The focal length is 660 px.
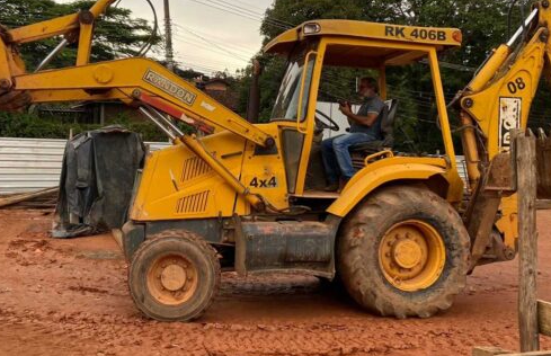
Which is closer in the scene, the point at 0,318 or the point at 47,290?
the point at 0,318

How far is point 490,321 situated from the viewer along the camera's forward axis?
701cm

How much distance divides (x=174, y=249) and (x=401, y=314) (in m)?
2.40

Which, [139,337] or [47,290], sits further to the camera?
[47,290]

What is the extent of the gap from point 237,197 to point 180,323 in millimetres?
1385

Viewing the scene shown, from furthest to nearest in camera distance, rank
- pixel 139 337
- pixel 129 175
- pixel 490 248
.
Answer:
pixel 129 175 → pixel 490 248 → pixel 139 337

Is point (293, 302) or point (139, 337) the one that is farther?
point (293, 302)

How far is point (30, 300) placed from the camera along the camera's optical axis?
7770 millimetres

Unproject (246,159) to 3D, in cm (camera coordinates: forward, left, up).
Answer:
(695, 31, 20)

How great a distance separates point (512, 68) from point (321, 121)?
2310 mm

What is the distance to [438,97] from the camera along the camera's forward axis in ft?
23.9

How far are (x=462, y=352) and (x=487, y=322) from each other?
1199mm

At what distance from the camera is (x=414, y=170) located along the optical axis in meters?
6.98

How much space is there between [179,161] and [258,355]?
223 centimetres

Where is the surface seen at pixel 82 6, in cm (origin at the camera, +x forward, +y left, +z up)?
(3664, 1094, 975)

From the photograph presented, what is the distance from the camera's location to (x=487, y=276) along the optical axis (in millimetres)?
9985

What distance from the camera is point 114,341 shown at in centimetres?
593

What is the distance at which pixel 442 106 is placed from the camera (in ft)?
23.7

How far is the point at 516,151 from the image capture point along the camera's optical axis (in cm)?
379

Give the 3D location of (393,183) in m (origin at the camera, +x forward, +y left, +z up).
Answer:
(7.10, -1.26, -0.05)

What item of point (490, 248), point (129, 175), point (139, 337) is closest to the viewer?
point (139, 337)

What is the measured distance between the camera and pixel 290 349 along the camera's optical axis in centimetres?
587

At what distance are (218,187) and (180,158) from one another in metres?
0.50
